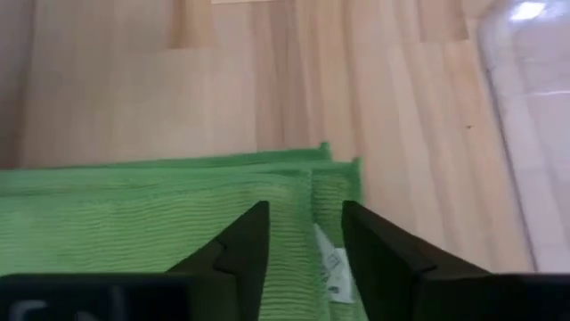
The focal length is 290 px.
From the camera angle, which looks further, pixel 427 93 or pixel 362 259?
pixel 427 93

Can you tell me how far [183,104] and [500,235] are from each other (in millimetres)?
170

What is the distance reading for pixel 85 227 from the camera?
0.134 meters

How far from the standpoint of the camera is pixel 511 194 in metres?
0.144

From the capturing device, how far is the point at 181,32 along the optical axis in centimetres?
15.6

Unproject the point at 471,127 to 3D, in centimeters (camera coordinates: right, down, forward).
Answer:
(9.8, -1.8, 15.0)

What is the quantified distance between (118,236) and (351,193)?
11.0cm

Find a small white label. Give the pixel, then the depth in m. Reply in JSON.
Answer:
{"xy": [331, 264], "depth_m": 0.129}

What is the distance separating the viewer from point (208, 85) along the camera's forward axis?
150 mm

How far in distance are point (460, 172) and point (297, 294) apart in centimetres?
10.0

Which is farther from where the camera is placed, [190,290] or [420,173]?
[420,173]

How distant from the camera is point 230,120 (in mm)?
147

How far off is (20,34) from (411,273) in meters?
0.212

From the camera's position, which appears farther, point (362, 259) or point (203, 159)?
point (203, 159)

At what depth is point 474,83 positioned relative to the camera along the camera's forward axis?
0.155 metres

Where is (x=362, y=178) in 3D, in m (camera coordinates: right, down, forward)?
(0.039, 0.008, 0.143)

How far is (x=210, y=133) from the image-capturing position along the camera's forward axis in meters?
0.145

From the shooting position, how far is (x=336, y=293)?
0.127 metres
